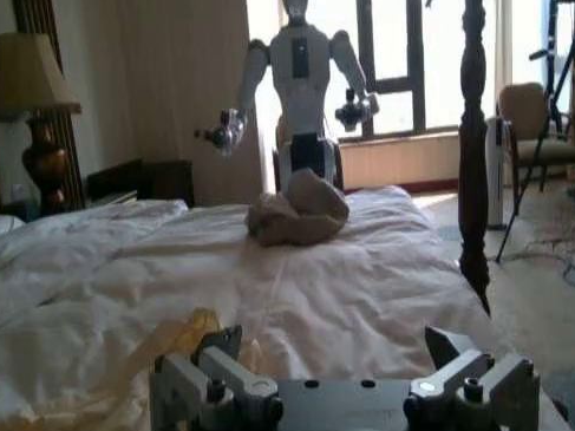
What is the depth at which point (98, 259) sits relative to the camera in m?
1.238

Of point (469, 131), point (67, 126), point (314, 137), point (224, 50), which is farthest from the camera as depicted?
point (224, 50)

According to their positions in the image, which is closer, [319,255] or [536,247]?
[319,255]

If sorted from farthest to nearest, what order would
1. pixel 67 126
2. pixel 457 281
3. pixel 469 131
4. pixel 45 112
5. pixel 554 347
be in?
pixel 67 126 > pixel 45 112 > pixel 554 347 > pixel 469 131 > pixel 457 281

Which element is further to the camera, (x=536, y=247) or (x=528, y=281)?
(x=536, y=247)

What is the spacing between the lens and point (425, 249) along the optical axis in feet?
3.138

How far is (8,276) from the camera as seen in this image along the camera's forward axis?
41.70 inches

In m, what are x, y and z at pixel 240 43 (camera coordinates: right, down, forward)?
(-0.416, -1.160, 3.456)

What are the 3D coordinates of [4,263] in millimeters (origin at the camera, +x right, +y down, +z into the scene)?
(-799, 102, 1131)

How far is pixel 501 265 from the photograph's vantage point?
7.283ft

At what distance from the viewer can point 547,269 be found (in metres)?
2.090

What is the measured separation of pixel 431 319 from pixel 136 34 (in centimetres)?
356.0

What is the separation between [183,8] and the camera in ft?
11.400

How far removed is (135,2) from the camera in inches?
138.00

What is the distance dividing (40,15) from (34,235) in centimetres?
175.6

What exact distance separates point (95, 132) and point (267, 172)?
1.472 meters

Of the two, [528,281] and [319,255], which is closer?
[319,255]

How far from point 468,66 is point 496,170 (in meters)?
2.235

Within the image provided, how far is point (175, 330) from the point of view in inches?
28.68

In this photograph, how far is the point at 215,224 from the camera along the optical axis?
1.499 metres

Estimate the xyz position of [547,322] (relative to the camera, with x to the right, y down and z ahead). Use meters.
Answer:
(1.145, 0.355, 1.615)

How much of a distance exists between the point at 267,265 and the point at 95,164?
2.546 metres

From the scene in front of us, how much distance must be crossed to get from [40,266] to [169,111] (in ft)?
8.524
